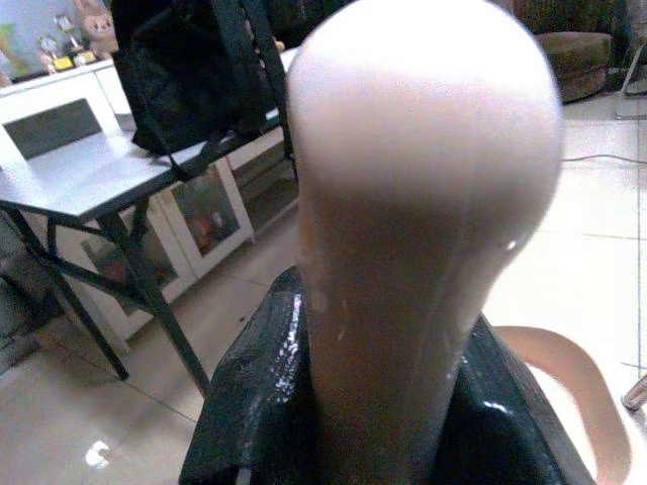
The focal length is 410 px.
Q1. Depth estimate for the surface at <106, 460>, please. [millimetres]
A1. The surface at <106, 460> sits 982 mm from the camera.

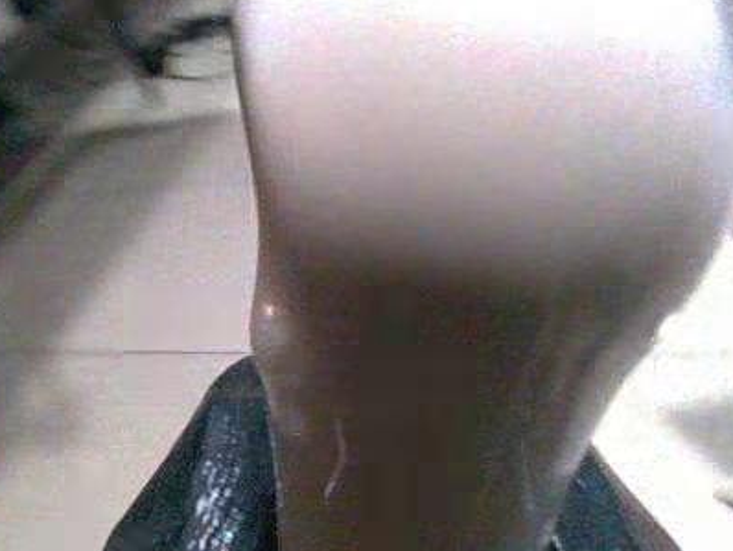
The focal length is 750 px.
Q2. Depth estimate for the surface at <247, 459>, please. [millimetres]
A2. The surface at <247, 459> sits 61 mm from the camera.

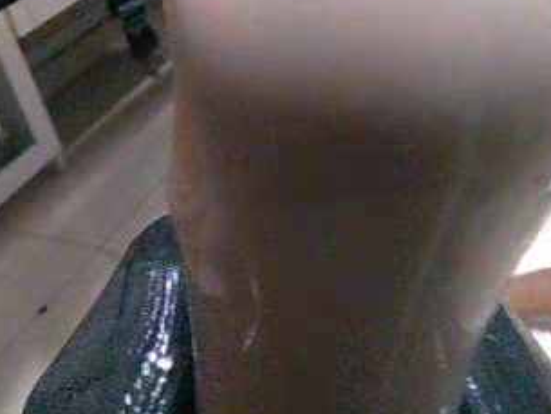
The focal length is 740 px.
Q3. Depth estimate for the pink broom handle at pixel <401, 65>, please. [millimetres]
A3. The pink broom handle at pixel <401, 65> sits 54 mm from the camera.

